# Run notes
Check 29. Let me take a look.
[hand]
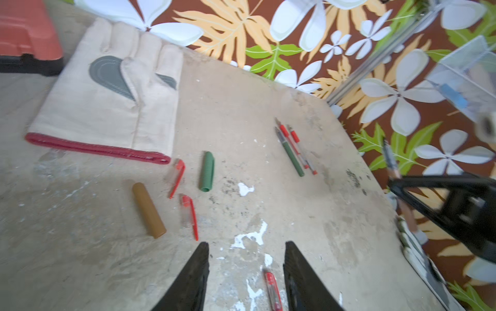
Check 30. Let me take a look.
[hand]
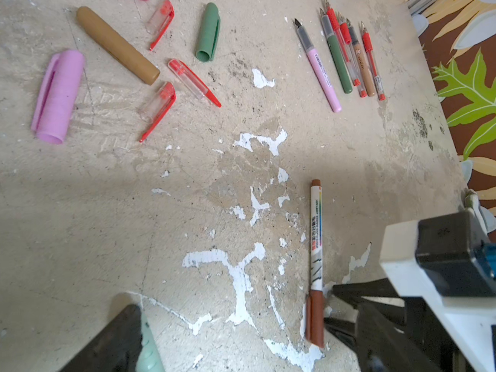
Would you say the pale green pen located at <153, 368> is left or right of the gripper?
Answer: left
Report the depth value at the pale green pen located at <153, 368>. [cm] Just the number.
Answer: 14.1
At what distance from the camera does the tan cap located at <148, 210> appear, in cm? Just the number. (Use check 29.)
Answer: 18.2
